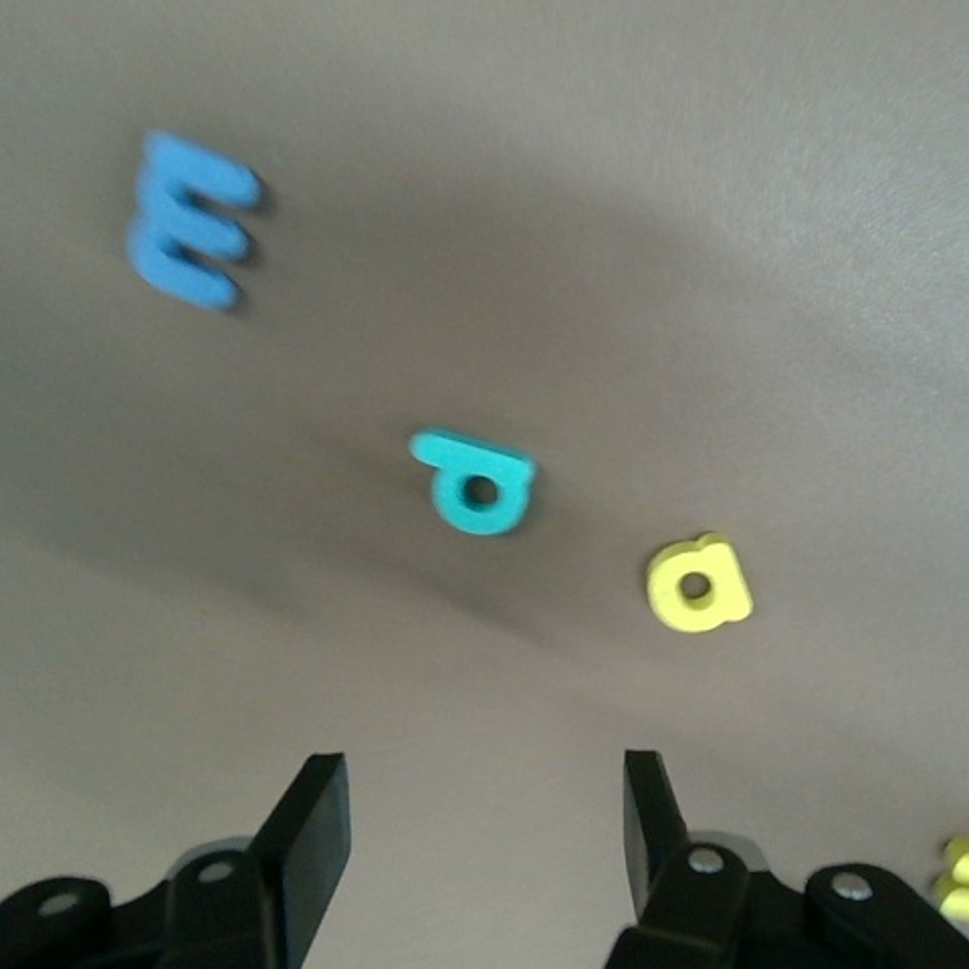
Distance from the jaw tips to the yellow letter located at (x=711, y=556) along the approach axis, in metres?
0.052 m
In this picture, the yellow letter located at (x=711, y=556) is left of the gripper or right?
right
